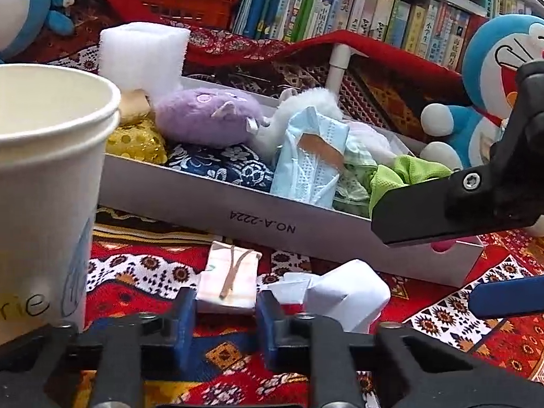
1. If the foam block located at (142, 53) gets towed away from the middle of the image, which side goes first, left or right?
left
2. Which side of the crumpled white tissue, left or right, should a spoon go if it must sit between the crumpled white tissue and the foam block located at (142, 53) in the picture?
left
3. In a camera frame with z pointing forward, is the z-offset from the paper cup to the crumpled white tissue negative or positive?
positive
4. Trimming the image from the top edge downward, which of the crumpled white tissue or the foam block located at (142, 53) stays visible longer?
the crumpled white tissue
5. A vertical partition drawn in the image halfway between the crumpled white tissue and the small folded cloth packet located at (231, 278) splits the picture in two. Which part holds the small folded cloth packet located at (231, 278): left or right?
left
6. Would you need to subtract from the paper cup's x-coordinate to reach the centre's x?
no
